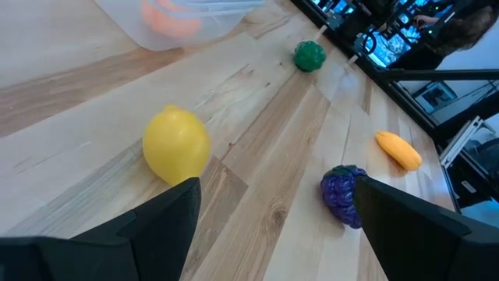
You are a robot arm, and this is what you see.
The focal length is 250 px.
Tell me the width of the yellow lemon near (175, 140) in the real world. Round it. My estimate is 4 cm.
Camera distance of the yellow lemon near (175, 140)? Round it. It's about 15 cm away.
